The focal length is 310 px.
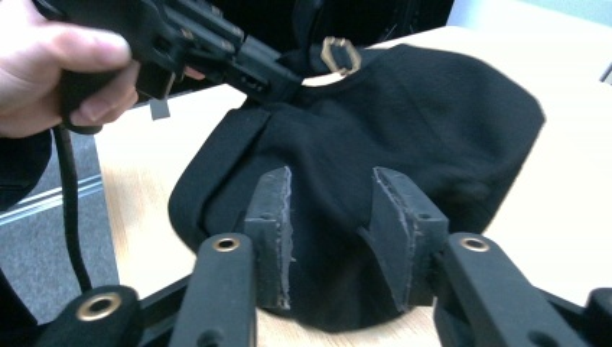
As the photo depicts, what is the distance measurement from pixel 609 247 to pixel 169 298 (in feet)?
1.032

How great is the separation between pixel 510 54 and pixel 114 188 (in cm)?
58.1

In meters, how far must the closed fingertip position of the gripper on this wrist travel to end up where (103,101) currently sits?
0.153

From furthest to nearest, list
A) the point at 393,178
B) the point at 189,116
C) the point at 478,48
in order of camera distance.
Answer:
1. the point at 478,48
2. the point at 189,116
3. the point at 393,178

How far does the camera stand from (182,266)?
0.228 m

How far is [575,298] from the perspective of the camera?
8.28 inches

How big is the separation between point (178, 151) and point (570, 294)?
1.142 feet

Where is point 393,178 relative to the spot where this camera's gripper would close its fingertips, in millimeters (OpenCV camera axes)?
(19, -5, -14)

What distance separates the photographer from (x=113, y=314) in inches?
2.17

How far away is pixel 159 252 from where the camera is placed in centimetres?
23.7

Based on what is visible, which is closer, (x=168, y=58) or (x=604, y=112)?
(x=168, y=58)

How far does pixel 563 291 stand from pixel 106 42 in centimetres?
31.6

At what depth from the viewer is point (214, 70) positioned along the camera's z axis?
0.178m

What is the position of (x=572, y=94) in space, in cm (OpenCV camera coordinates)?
(34.4, -10.1, 40.1)

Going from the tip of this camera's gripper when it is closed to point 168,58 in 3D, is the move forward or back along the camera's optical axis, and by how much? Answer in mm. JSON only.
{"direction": "forward", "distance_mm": 47}

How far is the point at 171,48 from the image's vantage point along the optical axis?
0.159m

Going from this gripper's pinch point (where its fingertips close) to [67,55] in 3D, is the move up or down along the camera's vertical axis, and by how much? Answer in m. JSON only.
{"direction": "up", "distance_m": 0.064}

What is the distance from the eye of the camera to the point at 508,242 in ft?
0.794

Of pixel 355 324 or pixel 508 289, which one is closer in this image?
pixel 508 289

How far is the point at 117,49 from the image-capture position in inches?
6.04

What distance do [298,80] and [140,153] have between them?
0.700 ft

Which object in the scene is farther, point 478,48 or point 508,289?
point 478,48

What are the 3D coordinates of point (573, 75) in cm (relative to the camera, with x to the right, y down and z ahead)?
(38.0, -13.7, 44.1)

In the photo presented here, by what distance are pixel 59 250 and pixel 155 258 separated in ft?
3.319

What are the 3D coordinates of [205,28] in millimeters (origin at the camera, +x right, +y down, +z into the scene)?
(-61, -89, 191)

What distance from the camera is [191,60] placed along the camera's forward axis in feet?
0.546

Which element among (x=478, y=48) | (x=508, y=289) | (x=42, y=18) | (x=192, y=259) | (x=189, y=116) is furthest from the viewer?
(x=478, y=48)
